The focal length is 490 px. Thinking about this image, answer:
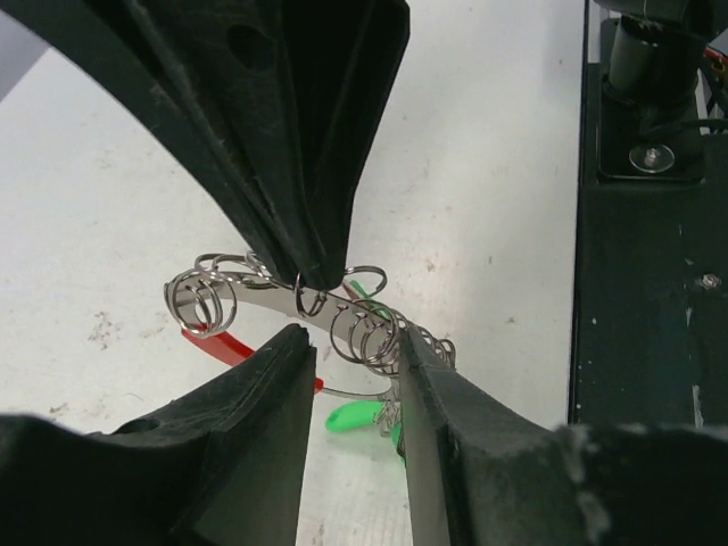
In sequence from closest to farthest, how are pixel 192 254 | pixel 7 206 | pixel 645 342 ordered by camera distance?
1. pixel 645 342
2. pixel 192 254
3. pixel 7 206

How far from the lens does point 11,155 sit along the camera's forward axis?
567 mm

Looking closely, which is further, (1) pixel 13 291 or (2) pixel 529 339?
(1) pixel 13 291

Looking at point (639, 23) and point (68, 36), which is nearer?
point (68, 36)

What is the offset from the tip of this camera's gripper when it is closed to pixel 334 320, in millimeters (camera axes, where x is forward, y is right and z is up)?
(5, -6, 4)

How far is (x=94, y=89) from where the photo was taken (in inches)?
23.96

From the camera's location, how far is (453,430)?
0.233ft

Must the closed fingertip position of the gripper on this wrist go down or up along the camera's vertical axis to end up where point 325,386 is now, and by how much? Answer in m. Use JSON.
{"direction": "down", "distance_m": 0.056}

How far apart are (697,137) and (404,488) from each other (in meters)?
0.329

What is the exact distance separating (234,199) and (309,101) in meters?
0.029

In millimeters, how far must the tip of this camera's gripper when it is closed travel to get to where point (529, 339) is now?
200

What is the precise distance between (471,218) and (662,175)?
0.139 meters

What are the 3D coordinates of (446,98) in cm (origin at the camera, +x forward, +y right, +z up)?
(45.7, 7.7, 16.2)

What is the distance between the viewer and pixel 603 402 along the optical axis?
0.930 ft

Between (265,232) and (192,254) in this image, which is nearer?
(265,232)

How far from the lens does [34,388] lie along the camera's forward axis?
378mm

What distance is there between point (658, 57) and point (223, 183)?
36.0 centimetres

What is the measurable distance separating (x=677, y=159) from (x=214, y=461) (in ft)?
1.311

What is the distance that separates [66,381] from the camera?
37.5cm

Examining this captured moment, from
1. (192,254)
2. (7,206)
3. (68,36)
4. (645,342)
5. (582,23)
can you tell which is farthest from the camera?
(7,206)

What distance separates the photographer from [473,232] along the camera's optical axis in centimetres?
36.9

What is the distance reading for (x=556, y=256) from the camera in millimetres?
342

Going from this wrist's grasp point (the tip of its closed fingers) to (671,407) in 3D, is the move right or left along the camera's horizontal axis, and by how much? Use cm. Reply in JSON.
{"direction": "right", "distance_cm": 17.8}

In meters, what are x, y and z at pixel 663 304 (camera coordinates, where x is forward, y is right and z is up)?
(0.306, 0.190, -0.020)

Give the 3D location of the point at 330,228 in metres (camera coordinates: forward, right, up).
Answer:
(0.131, -0.009, 0.012)

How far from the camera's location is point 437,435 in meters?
0.070

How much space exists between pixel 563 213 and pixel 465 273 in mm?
87
